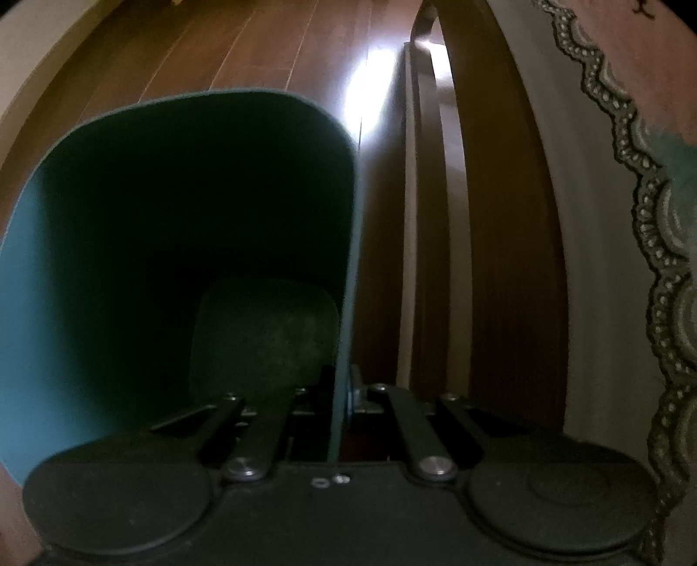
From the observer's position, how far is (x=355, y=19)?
0.559m

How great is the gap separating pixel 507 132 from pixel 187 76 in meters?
0.563

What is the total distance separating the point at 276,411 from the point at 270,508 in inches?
1.52

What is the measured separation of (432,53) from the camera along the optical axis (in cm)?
52.6

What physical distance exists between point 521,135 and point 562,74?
7.1cm

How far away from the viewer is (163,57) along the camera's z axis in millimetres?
441

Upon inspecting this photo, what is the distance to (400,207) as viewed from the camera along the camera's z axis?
48.1 cm

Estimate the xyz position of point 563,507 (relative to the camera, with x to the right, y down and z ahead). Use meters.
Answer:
(0.037, 0.037, 0.039)

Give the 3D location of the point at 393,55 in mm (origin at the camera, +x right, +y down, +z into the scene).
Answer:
(87, -526, 554)

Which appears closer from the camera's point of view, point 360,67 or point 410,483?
point 410,483

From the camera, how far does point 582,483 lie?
4.3cm

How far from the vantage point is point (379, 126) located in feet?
1.655

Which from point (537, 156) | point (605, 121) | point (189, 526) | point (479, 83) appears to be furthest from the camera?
point (479, 83)

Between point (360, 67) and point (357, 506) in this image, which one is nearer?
point (357, 506)

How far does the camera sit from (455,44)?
1.122ft

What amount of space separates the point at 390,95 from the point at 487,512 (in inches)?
25.28

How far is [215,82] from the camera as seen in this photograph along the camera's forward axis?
0.456 m

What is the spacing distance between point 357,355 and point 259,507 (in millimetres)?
379

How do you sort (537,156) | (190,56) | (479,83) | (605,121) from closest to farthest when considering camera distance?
1. (605,121)
2. (537,156)
3. (479,83)
4. (190,56)

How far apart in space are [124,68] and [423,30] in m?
0.647

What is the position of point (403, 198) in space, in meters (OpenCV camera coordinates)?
(0.079, -0.154, 0.484)

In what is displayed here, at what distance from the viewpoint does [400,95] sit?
1.738 ft

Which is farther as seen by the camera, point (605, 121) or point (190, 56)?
point (190, 56)
